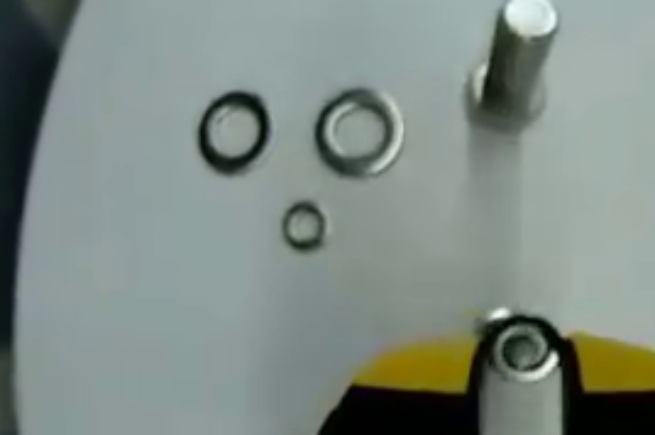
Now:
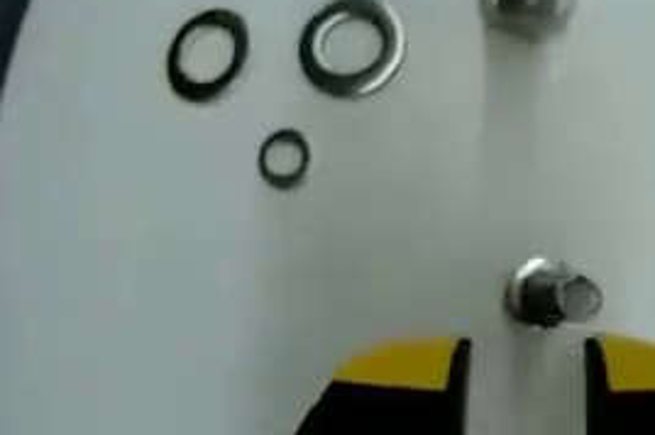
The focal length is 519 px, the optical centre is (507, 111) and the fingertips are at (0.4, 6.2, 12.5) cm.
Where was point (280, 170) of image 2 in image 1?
[300, 236]
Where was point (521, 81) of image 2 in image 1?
[503, 167]
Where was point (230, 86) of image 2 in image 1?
[256, 162]
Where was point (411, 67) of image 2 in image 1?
[410, 152]
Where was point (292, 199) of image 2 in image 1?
[310, 260]
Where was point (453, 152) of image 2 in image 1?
[446, 228]
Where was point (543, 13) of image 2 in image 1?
[519, 114]
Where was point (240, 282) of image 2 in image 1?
[266, 325]
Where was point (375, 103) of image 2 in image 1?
[380, 183]
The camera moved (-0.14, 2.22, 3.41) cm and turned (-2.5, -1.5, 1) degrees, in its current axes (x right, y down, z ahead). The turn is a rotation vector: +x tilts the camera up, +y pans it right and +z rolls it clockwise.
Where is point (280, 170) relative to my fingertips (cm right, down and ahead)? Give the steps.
In image 1: (300, 236)
Lens distortion: too large to triangulate
Depth ≈ 15.1 cm
Right of the camera ≈ -7.1 cm
Down from the camera ≈ 1.8 cm
Offset = (right, down, depth) − fingertips = (-7.1, 1.8, 15.1) − (0.4, 6.2, 12.5) = (-7.5, -4.4, 2.6) cm
Between the fingers? no
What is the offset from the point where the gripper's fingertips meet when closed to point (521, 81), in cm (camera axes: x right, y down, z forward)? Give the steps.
In image 1: (503, 167)
Lens distortion: small
Without the rotation = (503, 167) rotated by (2.5, 1.5, -1) degrees = (517, 144)
Shift in y = 144 − 81 = 63 px
Pixels from centre = 144 − 111 = 33 px
Depth = (focal length × move down − pixels from centre × move ahead) ÷ shift = (519 × 2.22 − 33 × 3.41) ÷ 63 = (1152.18 − 112.53) ÷ 63 = 1039.65 ÷ 63 = 16.5 cm
Right of the camera = (x − centre x) × depth ÷ focal length = (521 − 507) × 16.5 ÷ 519 = 0.4 cm
Down from the camera = (y − centre y) × depth ÷ focal length = (81 − 111) × 16.5 ÷ 519 = -1.0 cm
Offset = (right, down, depth) − fingertips = (0.4, -1.0, 16.5) − (0.4, 6.2, 12.5) = (0.0, -7.2, 4.0) cm
Between the fingers? no
